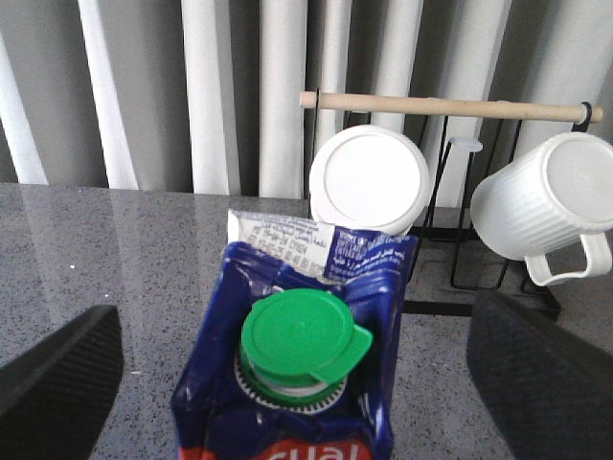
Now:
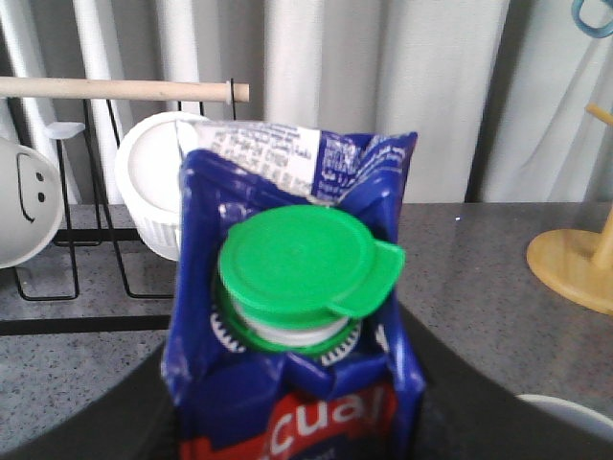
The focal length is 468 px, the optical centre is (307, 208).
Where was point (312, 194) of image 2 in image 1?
moved
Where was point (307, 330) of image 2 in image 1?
moved
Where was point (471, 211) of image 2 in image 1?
out of view
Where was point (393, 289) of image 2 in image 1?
on the gripper
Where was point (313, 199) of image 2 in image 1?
moved
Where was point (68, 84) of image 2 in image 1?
[448, 104]
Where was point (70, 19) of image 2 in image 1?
[378, 41]
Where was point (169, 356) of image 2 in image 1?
on the gripper
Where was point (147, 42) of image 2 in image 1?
[436, 62]
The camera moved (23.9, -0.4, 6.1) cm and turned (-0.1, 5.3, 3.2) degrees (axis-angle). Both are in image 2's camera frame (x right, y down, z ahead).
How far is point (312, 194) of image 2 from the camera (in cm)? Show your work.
Same point in image 1: it moved, so can't triangulate
Estimated depth ≈ 10.1 cm
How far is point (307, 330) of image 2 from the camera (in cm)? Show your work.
Same point in image 1: it moved, so can't triangulate
Estimated depth ≈ 8.1 cm
